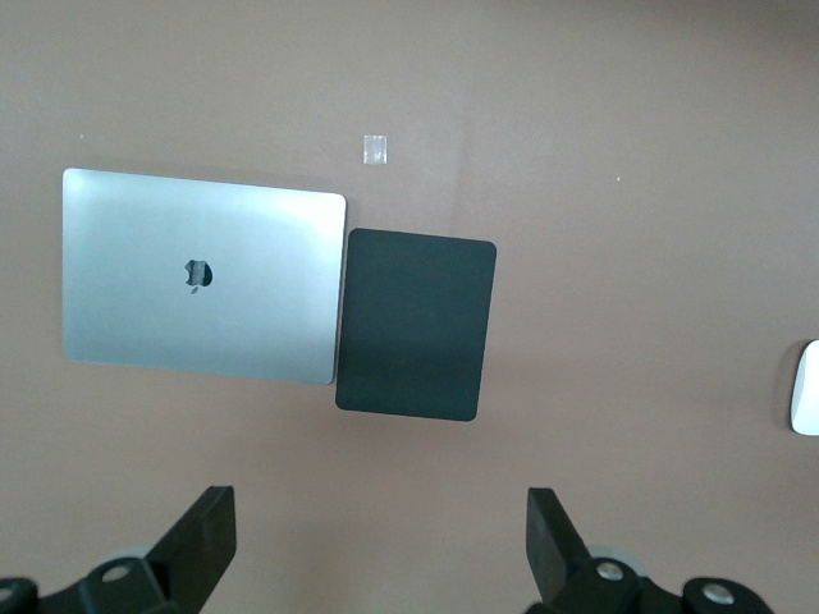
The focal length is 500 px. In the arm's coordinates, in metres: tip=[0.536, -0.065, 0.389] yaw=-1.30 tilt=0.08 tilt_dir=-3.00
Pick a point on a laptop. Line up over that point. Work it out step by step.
Laptop: pixel (204, 276)
Going straight down, the gripper lands at: (408, 309)
Gap right in the image ≈ -0.220 m
Gap up in the image ≈ 0.042 m
Image right, in the arm's axes = (cos(yaw), sin(yaw)) = (cos(-1.30), sin(-1.30)) = (0.267, -0.964)
Image up, in the arm's axes = (-sin(yaw), cos(yaw)) = (0.964, 0.267)
Move = gap right × image right + gap up × image up = -0.220 × (0.267, -0.964) + 0.042 × (0.964, 0.267) = (-0.018, 0.223) m
New position = tip + move = (0.536, -0.065) + (-0.018, 0.223) = (0.518, 0.158) m
Distance to move = √((-0.018)² + 0.223²) = 0.224 m
Lined up before the move (within 0.02 m)? 0.224 ≥ 0.02, so no
